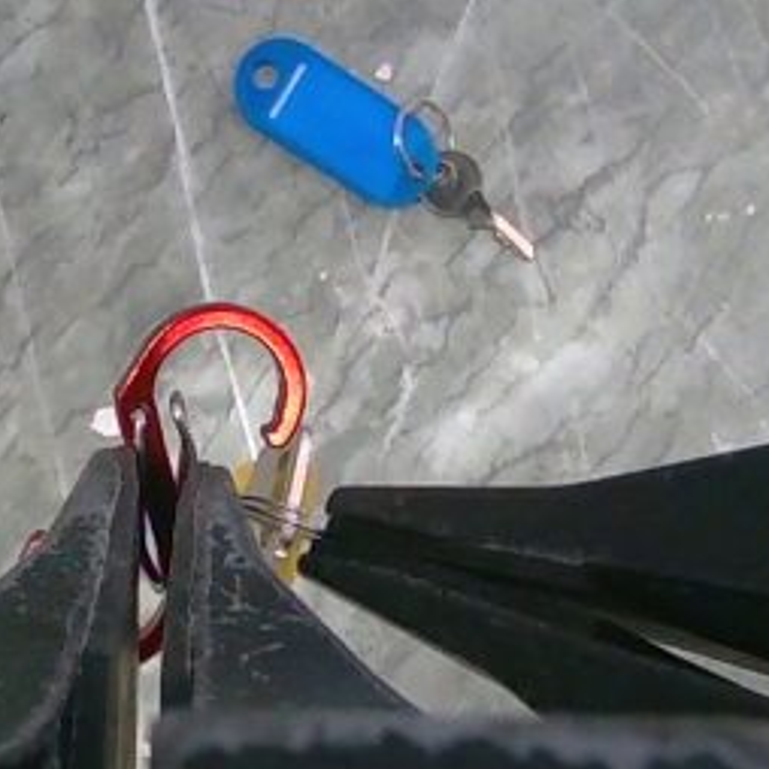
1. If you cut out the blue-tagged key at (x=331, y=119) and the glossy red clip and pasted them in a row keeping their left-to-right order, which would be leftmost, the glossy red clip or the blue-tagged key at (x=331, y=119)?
the glossy red clip
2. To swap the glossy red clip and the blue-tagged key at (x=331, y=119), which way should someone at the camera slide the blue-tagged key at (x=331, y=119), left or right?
left
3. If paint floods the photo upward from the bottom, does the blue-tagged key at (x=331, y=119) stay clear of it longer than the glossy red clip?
yes
